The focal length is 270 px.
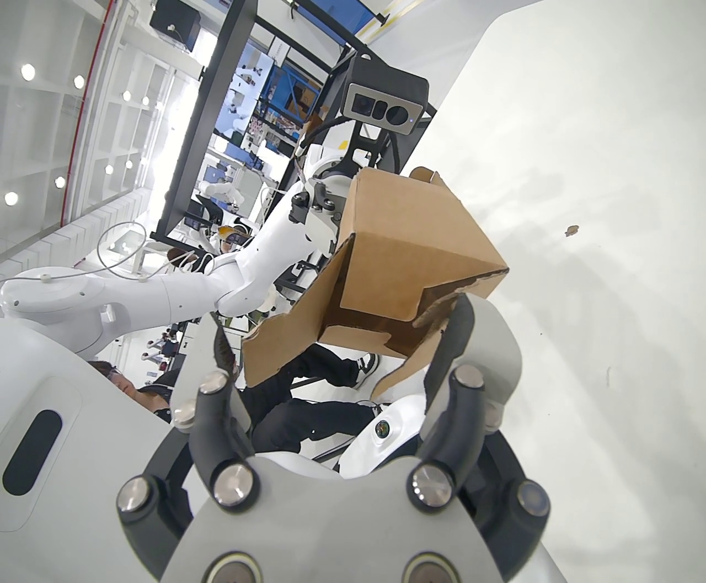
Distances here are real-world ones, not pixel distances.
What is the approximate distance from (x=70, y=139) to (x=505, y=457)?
5.892 m

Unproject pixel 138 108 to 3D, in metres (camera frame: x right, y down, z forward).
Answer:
(-3.341, -2.894, 3.953)

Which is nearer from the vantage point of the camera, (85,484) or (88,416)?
(85,484)

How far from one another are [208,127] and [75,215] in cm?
507.2

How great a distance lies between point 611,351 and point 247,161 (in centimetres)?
381.7

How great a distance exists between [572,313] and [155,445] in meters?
0.458

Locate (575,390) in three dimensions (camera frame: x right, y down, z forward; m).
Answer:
(0.207, 0.090, 0.237)

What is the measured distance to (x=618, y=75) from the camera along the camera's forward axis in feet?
0.875

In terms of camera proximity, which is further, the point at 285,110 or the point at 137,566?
the point at 285,110

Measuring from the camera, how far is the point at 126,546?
20.7 centimetres

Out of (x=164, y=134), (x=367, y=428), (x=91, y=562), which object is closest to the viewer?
(x=91, y=562)

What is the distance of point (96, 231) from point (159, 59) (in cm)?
283.0

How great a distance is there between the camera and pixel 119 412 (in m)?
0.267

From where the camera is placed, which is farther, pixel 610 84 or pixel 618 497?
pixel 610 84

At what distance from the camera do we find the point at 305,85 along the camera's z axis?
258.5 centimetres

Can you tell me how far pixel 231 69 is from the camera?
0.784 metres

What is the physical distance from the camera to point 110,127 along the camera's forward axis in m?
3.884

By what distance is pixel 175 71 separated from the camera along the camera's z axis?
390.3 centimetres

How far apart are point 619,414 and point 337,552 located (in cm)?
27.7

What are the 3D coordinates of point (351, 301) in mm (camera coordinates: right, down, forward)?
(1, 6, 140)

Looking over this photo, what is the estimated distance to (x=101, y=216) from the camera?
4.085 m

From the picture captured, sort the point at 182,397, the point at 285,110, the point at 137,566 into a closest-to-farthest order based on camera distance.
the point at 182,397 < the point at 137,566 < the point at 285,110

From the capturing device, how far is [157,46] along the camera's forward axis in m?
3.545
